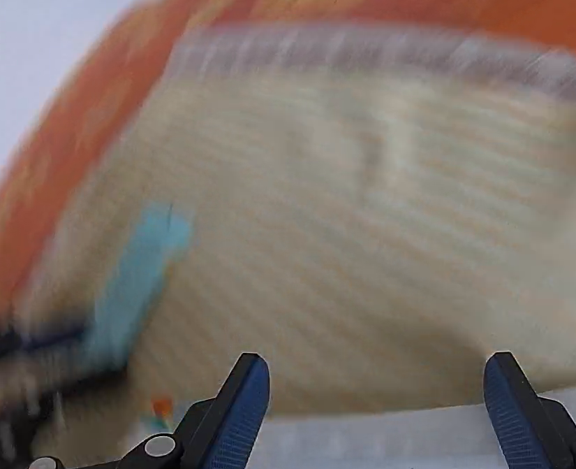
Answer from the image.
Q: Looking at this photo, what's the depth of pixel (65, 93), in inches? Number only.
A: 25.6
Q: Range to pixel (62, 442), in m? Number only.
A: 0.209
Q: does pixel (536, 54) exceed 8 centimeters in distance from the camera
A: yep
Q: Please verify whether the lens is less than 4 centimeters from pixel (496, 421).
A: nope
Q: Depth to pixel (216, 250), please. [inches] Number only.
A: 7.8
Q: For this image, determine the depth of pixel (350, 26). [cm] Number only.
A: 22.7
